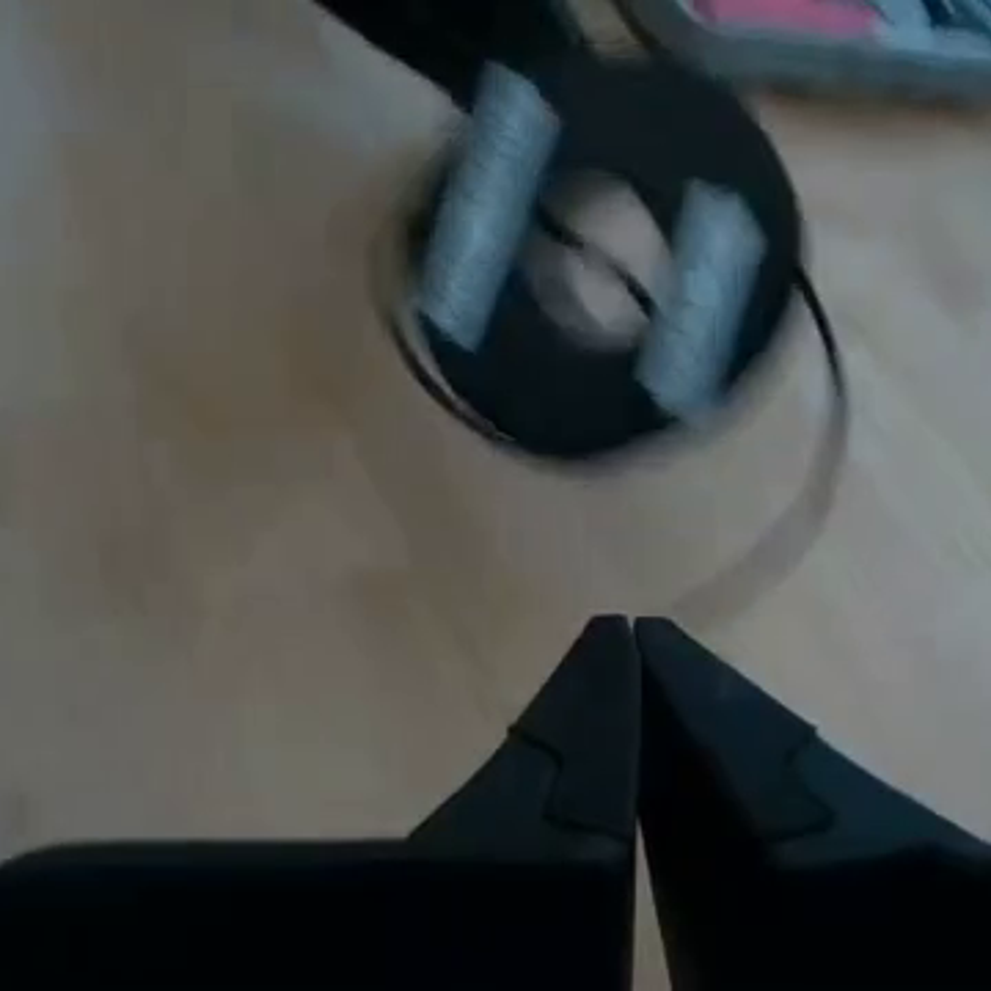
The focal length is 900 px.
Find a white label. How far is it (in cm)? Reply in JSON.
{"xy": [488, 205], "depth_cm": 14.9}
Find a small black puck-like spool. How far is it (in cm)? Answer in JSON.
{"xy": [659, 133], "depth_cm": 15.1}
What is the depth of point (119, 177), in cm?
22.7
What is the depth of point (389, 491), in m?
0.20
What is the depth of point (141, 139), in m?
0.24
